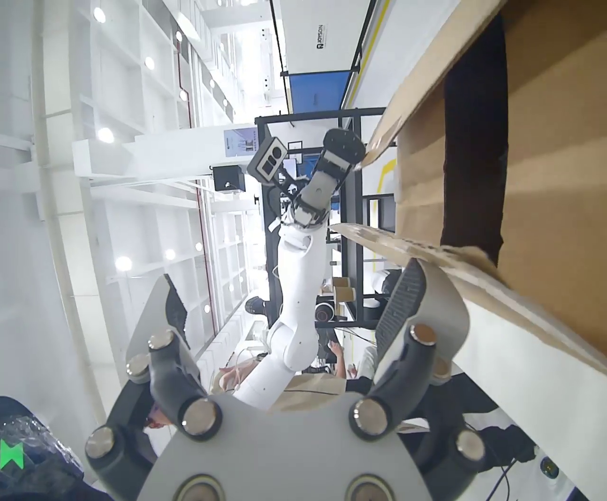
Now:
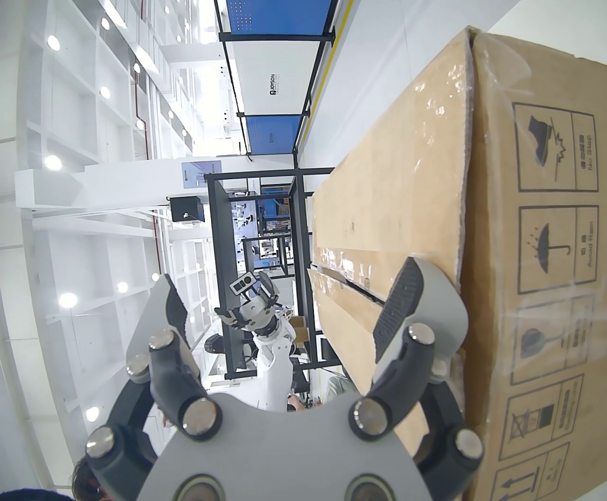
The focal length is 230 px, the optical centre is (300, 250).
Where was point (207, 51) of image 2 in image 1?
[248, 13]
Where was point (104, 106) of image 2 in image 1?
[149, 78]
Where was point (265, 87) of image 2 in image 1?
[311, 41]
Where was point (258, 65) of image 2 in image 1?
[304, 18]
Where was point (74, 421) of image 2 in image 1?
hidden
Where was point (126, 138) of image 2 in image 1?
[171, 109]
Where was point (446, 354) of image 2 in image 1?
on the gripper
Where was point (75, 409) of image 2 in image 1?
hidden
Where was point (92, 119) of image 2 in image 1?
[139, 90]
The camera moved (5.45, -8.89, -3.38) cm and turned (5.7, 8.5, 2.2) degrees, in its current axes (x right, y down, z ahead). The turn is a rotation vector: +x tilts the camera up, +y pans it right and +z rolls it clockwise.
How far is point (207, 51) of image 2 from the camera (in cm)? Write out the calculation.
Match in image 1: (248, 13)
Lens distortion: too large to triangulate
Depth: about 417.1 cm
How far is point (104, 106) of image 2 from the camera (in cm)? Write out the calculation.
Match in image 1: (149, 78)
Lens distortion: too large to triangulate
Depth: about 329.8 cm
